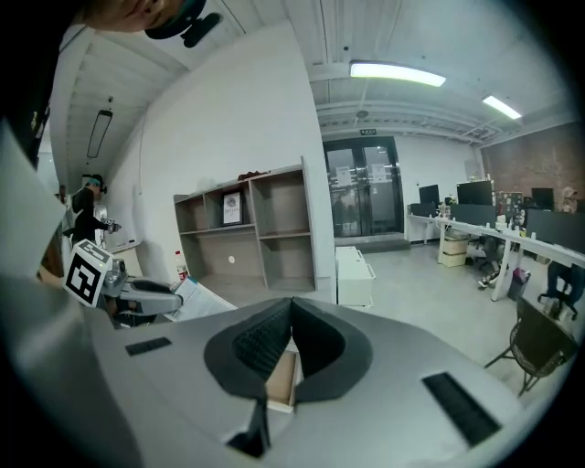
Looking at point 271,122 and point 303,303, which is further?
point 271,122

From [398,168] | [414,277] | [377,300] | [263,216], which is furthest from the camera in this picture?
[398,168]

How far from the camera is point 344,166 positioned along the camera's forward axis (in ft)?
9.800

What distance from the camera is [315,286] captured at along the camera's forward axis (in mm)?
611

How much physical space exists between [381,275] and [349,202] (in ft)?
6.133

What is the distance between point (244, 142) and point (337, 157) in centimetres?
294.9

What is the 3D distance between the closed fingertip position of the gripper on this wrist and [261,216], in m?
0.608

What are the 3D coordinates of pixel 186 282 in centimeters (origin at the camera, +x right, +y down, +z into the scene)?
(-18.2, 8.7, 19.3)

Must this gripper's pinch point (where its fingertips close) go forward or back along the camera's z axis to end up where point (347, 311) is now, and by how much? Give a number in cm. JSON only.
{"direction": "back", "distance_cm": 2.5}

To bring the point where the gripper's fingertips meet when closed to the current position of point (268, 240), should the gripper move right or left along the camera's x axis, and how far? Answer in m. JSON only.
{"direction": "left", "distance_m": 0.123}

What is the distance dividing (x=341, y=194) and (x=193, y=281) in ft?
11.041

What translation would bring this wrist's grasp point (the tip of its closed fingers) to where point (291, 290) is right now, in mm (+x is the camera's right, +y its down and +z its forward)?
(0, 231, 534)

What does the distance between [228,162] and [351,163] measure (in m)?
3.078

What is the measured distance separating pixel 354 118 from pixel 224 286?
3.322 meters

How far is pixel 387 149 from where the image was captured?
8.630 feet

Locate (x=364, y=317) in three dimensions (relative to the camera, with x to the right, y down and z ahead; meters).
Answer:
(0.044, 0.053, 0.071)

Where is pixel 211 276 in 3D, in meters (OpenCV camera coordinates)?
(-0.569, 0.313, 0.863)

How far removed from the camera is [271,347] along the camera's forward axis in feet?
0.249

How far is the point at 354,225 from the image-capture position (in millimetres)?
3178

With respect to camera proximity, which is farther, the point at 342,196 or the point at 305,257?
the point at 342,196

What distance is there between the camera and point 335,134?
269.9cm

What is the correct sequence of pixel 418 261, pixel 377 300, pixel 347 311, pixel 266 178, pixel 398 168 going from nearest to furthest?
pixel 347 311 → pixel 266 178 → pixel 377 300 → pixel 418 261 → pixel 398 168

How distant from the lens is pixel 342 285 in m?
0.977

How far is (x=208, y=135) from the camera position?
2.431 feet

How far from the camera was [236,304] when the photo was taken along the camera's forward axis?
55.1cm

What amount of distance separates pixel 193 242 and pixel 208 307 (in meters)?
0.881

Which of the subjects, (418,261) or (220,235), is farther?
(418,261)
